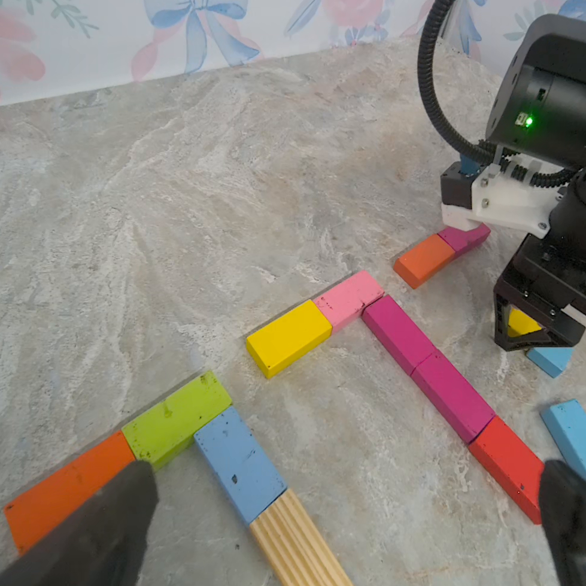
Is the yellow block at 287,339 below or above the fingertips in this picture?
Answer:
In the picture, the yellow block at 287,339 is above the fingertips.
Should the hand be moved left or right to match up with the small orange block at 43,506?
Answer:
For the small orange block at 43,506, it's left.
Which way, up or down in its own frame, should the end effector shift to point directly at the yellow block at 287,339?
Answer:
For pointing at the yellow block at 287,339, the required vertical shift in the gripper's frame is down.
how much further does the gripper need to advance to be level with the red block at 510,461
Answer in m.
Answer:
0.123 m.
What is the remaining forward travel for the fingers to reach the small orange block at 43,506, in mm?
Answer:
71 mm forward.
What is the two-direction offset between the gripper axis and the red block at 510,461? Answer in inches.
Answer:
The alignment correction needed for the red block at 510,461 in the gripper's own frame is 4.4 in to the right and 6.4 in down.
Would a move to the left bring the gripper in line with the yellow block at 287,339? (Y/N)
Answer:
Y.
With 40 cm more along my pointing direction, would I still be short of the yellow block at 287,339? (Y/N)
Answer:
N.
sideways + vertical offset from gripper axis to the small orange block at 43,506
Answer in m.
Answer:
It's 0.163 m to the left and 0.125 m down in the gripper's frame.
